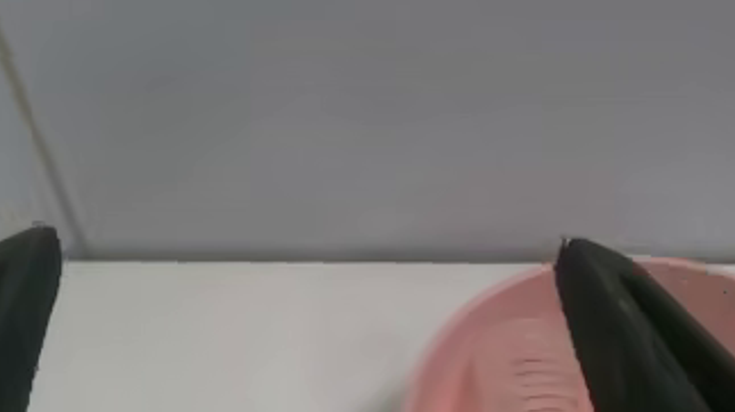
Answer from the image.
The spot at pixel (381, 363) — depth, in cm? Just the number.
30.8
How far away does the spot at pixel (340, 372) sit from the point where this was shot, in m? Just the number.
0.304
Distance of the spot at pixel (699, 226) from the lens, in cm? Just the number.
33.7
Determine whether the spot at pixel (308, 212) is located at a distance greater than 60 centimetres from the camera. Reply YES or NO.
NO
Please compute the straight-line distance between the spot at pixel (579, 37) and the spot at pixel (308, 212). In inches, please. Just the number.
4.9
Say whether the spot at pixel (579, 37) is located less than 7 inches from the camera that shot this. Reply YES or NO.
NO
